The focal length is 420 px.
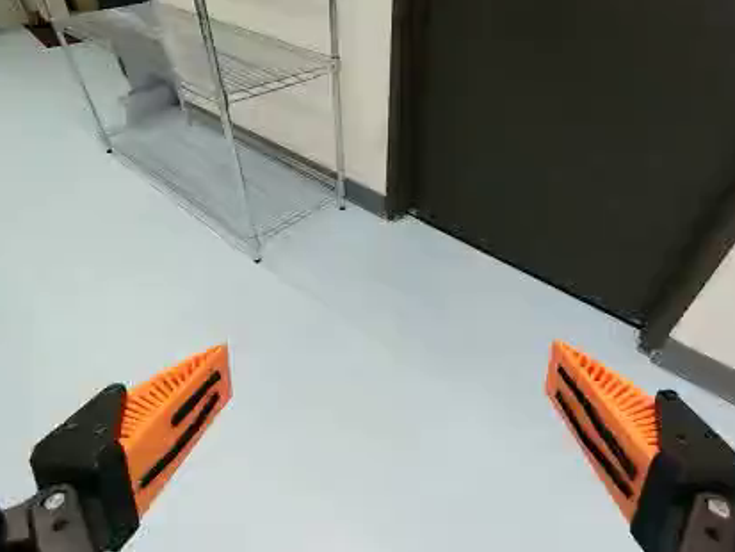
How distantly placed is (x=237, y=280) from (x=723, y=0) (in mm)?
1383

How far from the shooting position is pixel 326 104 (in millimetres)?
1545

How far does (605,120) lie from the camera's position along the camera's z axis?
101.1 cm

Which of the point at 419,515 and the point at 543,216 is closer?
the point at 419,515

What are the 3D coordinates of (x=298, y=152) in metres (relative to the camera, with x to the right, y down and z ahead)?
(-0.299, -0.536, 1.810)

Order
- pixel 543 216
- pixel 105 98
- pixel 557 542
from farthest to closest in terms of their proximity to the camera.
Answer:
pixel 105 98 → pixel 543 216 → pixel 557 542

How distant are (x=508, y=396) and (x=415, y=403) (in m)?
0.24

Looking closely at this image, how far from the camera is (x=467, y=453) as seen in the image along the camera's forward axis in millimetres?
979

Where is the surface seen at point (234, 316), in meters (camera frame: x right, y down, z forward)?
(-0.401, 0.118, 1.290)

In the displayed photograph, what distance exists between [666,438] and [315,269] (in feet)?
4.39

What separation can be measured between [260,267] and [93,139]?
4.871ft

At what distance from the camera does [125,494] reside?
0.401 ft

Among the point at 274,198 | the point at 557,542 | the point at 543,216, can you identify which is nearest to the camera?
the point at 557,542

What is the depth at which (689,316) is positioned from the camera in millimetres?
1058

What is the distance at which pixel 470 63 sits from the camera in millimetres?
1179

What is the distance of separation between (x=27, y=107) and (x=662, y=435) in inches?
133.94

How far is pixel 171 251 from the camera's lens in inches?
59.58

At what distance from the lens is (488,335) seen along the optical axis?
1230 mm

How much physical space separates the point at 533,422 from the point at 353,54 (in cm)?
123.4

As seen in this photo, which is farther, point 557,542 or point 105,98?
point 105,98

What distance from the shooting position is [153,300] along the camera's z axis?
1.34 metres

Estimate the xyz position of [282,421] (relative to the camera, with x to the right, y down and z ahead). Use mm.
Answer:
(-205, 347, 1038)

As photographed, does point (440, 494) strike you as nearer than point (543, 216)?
Yes
